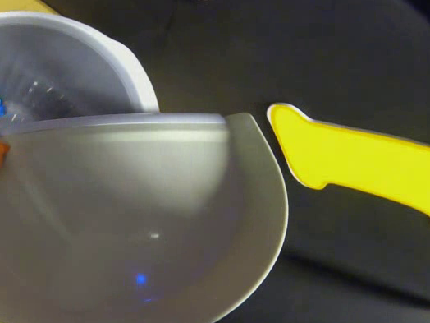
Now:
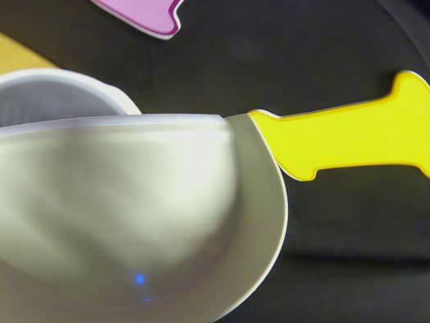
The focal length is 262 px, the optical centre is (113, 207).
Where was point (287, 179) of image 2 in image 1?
[292, 187]
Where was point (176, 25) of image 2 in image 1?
out of view
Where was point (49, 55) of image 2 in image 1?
out of view
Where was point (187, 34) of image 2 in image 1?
out of view
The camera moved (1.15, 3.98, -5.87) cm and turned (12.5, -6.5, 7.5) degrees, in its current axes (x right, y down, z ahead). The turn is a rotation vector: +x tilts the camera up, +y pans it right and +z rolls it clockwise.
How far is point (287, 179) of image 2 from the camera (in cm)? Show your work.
In image 1: (292, 187)
Lens distortion: too large to triangulate
Estimated depth ≈ 36.1 cm
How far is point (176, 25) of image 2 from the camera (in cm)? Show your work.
In image 1: out of view, so can't triangulate
Estimated depth ≈ 23.5 cm
